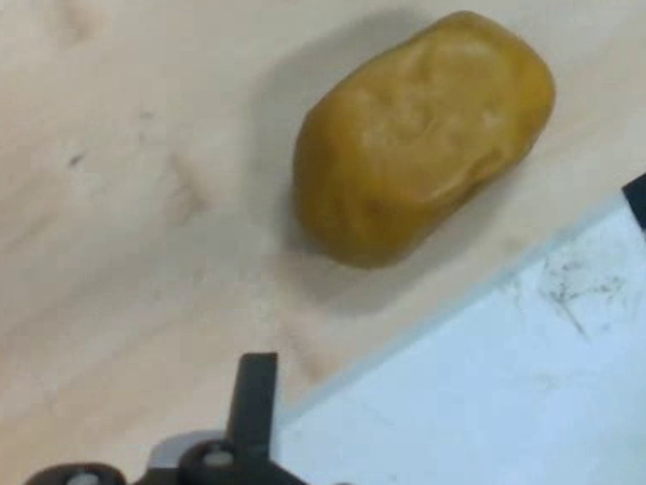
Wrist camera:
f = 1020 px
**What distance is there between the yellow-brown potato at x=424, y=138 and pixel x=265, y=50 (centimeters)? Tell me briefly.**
The real-world distance between the yellow-brown potato at x=424, y=138 and pixel x=265, y=50 is approximately 7.8 cm.

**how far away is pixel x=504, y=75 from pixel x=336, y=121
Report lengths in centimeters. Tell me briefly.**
distance from pixel x=336, y=121 to pixel x=504, y=75 is roughly 5.4 cm

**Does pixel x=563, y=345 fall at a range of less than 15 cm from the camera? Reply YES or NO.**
NO.

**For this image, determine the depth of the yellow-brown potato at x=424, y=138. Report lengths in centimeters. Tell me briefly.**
Seen from the camera, the yellow-brown potato at x=424, y=138 lies at a depth of 30.6 cm.

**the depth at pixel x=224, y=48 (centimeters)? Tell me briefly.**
In this image, the depth of pixel x=224, y=48 is roughly 35.2 cm.

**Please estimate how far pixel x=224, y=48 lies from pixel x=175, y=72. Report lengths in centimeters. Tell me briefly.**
Pixel x=224, y=48 and pixel x=175, y=72 are 1.9 cm apart.

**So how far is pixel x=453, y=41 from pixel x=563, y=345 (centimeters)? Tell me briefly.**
The segment joining pixel x=453, y=41 and pixel x=563, y=345 has a length of 12.2 cm.

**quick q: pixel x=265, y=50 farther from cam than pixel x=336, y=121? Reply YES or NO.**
YES.

